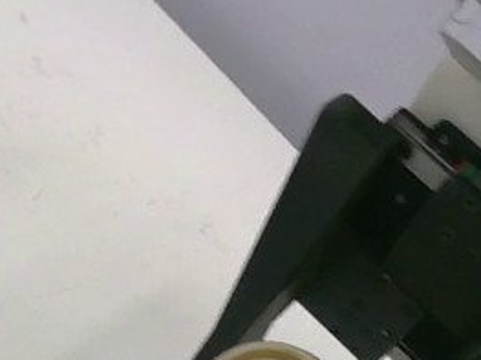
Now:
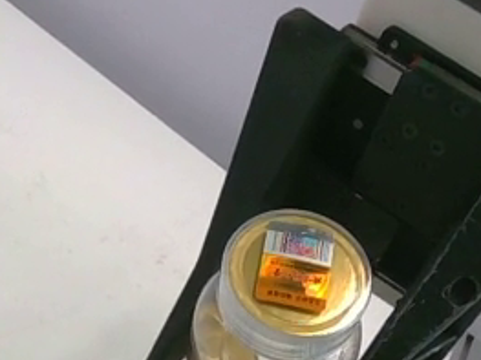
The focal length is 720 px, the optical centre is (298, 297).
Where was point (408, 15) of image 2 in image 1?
[464, 112]
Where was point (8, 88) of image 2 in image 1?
[76, 30]
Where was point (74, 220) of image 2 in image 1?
[124, 179]
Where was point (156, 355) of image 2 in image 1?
out of view
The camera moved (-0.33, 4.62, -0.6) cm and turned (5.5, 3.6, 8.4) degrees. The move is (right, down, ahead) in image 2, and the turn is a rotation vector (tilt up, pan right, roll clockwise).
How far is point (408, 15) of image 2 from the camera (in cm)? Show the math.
In image 1: (464, 112)
Lens distortion: small
With the camera's turn undone = (464, 112) rotated by (-5.5, -3.6, -8.4) degrees = (391, 167)
Parallax in y = 167 - 15 = 152 px
Pixels from centre = 167 - 297 = -130 px
Depth = (focal length × move down - pixels from centre × move ahead) / parallax = (720 × 4.62 - (-130) × (-0.6)) / 152 = (3326.4 - 78) / 152 = 3248.4 / 152 = 21.4 cm
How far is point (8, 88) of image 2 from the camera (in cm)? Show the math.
In image 1: (76, 30)
Lens distortion: small
With the camera's turn undone = (76, 30) rotated by (-5.5, -3.6, -8.4) degrees = (1, 139)
Parallax in y = 139 - 88 = 51 px
Pixels from centre = 139 - 297 = -158 px
Depth = (focal length × move down - pixels from centre × move ahead) / parallax = (720 × 4.62 - (-158) × (-0.6)) / 51 = (3326.4 - 94.8) / 51 = 3231.6 / 51 = 63.4 cm
